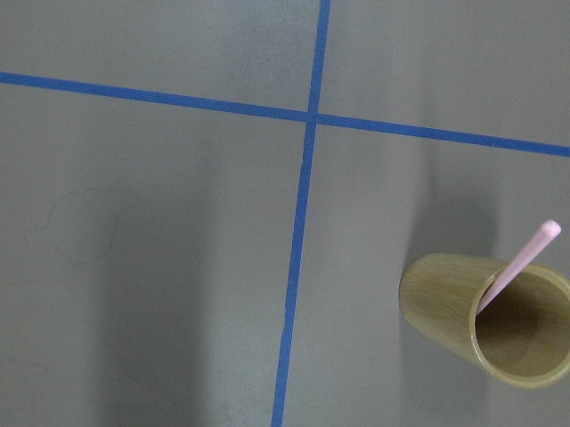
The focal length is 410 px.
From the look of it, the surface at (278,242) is 0.388 m from the camera.
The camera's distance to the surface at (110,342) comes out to 0.375 m.
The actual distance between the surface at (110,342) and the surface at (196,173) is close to 0.172 m.
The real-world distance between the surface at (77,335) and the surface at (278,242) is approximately 0.200 m.
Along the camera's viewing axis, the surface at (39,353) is 0.370 m out.
